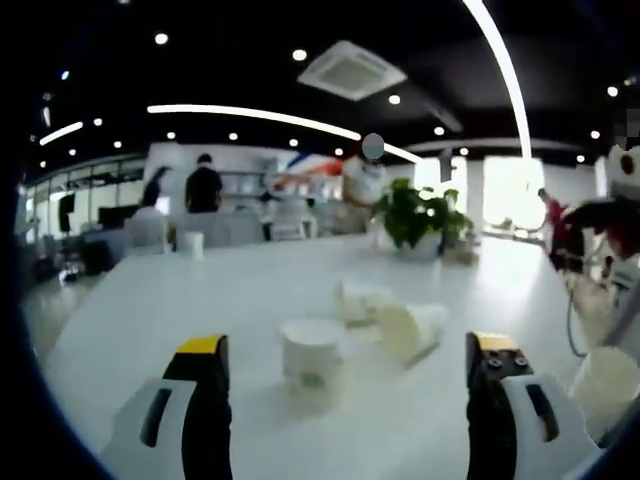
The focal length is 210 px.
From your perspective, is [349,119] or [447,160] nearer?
[447,160]

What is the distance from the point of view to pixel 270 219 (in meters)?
2.773

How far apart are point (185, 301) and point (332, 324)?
1.164 ft

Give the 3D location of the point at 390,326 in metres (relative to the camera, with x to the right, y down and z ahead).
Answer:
(0.060, 0.102, 0.253)

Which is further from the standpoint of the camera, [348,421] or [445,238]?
[445,238]

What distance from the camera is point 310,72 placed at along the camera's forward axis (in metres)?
1.771

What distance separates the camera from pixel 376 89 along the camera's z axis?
211.2 centimetres

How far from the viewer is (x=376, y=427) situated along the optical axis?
13.6 centimetres

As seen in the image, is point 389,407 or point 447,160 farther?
point 447,160

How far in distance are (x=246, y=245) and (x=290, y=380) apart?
0.933 m

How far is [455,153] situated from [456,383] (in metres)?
5.960

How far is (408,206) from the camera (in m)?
0.680

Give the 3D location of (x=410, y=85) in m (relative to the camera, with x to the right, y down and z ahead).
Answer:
(1.025, -2.449, 2.445)

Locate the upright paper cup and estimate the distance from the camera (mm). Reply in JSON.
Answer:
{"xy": [313, 358], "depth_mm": 147}

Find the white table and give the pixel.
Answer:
(150, 300)

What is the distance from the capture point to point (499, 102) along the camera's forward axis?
7.192 ft

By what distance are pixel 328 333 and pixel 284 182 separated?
524.2cm

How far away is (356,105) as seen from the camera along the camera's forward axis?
332.7 centimetres

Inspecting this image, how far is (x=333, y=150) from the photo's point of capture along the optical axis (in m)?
5.595

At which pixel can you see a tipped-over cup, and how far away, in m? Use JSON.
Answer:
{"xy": [412, 328], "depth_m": 0.219}
